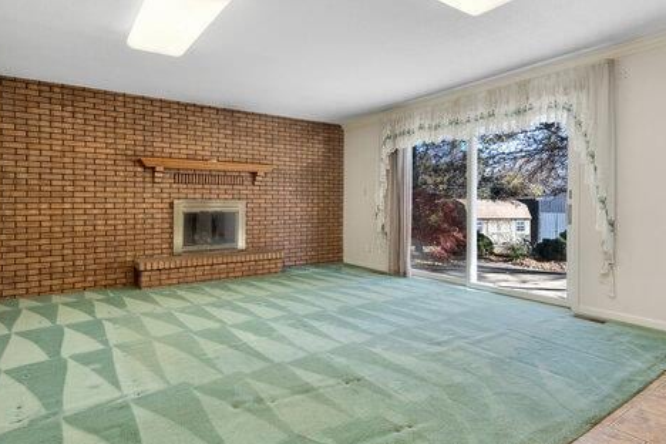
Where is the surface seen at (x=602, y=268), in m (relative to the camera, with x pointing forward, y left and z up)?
(3.58, -2.42, -0.41)

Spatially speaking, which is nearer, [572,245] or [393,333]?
[393,333]

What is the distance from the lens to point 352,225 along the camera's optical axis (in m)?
6.76

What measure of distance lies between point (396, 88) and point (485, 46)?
56.7 inches

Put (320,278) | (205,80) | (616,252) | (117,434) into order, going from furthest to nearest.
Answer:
1. (320,278)
2. (205,80)
3. (616,252)
4. (117,434)

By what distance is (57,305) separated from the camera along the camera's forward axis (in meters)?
4.14

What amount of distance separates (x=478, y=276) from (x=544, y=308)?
3.63ft

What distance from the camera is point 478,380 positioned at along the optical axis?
2371 mm

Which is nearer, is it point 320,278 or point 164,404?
point 164,404

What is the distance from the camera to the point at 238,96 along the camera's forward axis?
16.6ft

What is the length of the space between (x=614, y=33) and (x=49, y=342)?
4.89 meters

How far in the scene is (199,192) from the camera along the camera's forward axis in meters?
5.54

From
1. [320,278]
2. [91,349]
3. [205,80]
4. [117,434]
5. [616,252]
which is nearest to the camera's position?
[117,434]

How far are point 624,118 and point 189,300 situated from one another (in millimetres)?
4417

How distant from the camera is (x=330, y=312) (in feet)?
12.6

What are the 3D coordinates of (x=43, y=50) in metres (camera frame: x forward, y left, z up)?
(3.58, 2.50, 1.49)

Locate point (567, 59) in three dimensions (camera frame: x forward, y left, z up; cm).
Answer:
(364, -216, 151)

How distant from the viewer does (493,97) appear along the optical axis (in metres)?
4.35

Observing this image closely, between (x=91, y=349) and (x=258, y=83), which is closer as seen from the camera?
(x=91, y=349)

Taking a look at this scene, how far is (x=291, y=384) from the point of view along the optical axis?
2340 millimetres

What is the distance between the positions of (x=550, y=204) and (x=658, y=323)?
142cm

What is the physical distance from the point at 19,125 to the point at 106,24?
7.33 ft

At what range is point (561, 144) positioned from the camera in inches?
160
